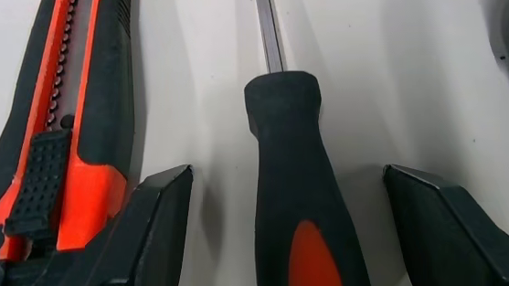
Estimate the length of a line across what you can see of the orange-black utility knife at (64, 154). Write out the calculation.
Actual size: about 3.7 cm
Endpoints: (2, 135), (126, 174)
Apparent size = sqrt((126 - 2)^2 + (174 - 135)^2) = 130 px
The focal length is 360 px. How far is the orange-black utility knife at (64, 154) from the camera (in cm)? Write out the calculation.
Depth = focal length * actual size / apparent size = 360 * 3.7 / 130 = 10.2 cm
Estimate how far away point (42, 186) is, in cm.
9.0
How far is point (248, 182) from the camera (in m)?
0.106
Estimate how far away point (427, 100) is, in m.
0.113
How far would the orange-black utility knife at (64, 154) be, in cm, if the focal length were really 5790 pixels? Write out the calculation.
Depth = focal length * actual size / apparent size = 5790 * 3.7 / 130 = 164.8 cm
